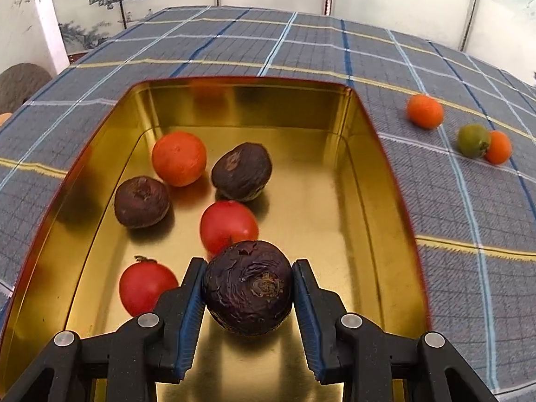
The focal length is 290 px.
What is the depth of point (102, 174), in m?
0.176
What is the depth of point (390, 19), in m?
0.723
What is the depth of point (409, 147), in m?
0.229
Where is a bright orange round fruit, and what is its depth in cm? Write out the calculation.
Pixel: (178, 155)
Edges: (171, 133), (188, 185)
Apparent size = sqrt((188 - 171)^2 + (185 - 133)^2) = 55 px
Actual size ≈ 3.7 cm
Distance from the camera = focal length * actual size / apparent size = 290 * 3.7 / 55 = 19.5 cm
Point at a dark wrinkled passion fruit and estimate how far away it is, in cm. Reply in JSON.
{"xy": [248, 282], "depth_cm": 10.4}
